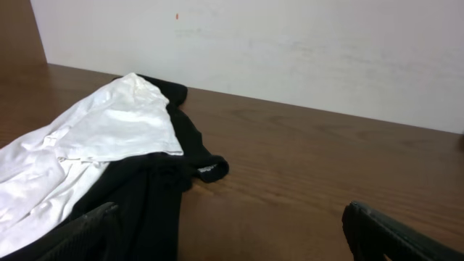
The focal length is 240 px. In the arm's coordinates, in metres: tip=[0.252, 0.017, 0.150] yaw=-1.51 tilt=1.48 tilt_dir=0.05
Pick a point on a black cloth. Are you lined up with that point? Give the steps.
Black cloth: at (143, 181)
Where the gripper would land, going straight down: below the image
Offset right in the image ≈ -0.090 m
Offset up in the image ≈ 0.153 m
Image right, in the arm's axes = (cos(yaw), sin(yaw)) = (cos(-1.51), sin(-1.51)) = (0.061, -0.998)
Image up, in the arm's axes = (-sin(yaw), cos(yaw)) = (0.998, 0.061)
Move = offset right * image right + offset up * image up = -0.090 * (0.061, -0.998) + 0.153 * (0.998, 0.061) = (0.147, 0.099) m
Target = tip + move = (0.252, 0.017) + (0.147, 0.099) = (0.399, 0.116) m
Length of the move = sqrt(0.147^2 + 0.099^2) = 0.177 m
Lined up (within 0.02 m)? 0.177 >= 0.02, so no
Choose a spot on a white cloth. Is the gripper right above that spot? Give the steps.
White cloth: at (114, 127)
Where the gripper would land, going straight down: below the image
Offset right in the image ≈ -0.168 m
Offset up in the image ≈ 0.254 m
Image right, in the arm's axes = (cos(yaw), sin(yaw)) = (cos(-1.51), sin(-1.51)) = (0.061, -0.998)
Image up, in the arm's axes = (-sin(yaw), cos(yaw)) = (0.998, 0.061)
Move = offset right * image right + offset up * image up = -0.168 * (0.061, -0.998) + 0.254 * (0.998, 0.061) = (0.243, 0.183) m
Target = tip + move = (0.252, 0.017) + (0.243, 0.183) = (0.495, 0.200) m
Length of the move = sqrt(0.243^2 + 0.183^2) = 0.304 m
Lined up (within 0.02 m)? 0.304 >= 0.02, so no
